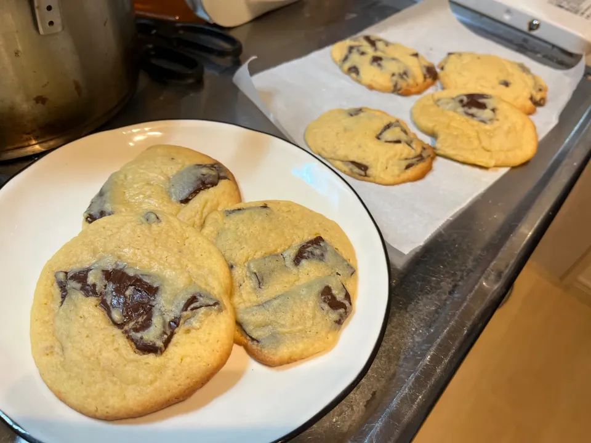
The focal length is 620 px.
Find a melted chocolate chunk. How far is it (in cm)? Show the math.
Position in the image: (133, 303)
Edges: (55, 273), (220, 307)
Size in the image = √((220 − 55)² + (307 − 273)²) = 168 px
Actual size ≈ 7.4 cm
Depth = focal length × actual size / size in the image = 620 × 7.4 / 168 = 27.3 cm
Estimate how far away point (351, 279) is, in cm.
31.3
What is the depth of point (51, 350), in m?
0.271
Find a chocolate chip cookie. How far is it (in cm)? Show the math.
Position in the image: (132, 316)
Edges: (55, 394), (208, 240)
Size in the image = √((208 − 55)² + (394 − 240)²) = 217 px
Actual size ≈ 9.5 cm
Depth = focal length × actual size / size in the image = 620 × 9.5 / 217 = 27.1 cm
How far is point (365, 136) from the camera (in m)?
0.415
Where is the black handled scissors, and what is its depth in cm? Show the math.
Position in the image: (182, 49)
Edges: (143, 49), (241, 49)
Size in the image = 241 − 143 = 98 px
Actual size ≈ 7.2 cm
Depth = focal length × actual size / size in the image = 620 × 7.2 / 98 = 45.6 cm
